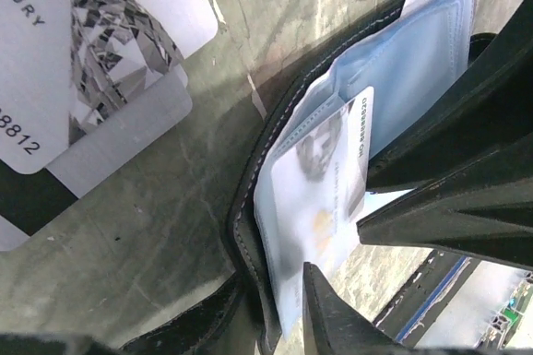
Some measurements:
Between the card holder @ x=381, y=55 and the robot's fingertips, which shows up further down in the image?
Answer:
The robot's fingertips.
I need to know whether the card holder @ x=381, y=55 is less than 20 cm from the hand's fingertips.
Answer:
Yes.
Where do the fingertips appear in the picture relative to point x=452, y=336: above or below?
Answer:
Above.
